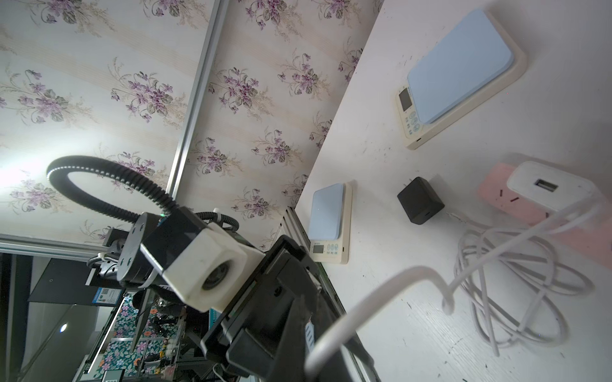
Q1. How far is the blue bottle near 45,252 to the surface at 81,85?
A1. No blue bottle in view, so I can't say.

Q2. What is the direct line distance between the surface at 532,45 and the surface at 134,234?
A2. Straight-line distance, the surface at 532,45 to the surface at 134,234: 505 millimetres.

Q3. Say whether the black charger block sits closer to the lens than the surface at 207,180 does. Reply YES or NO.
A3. YES

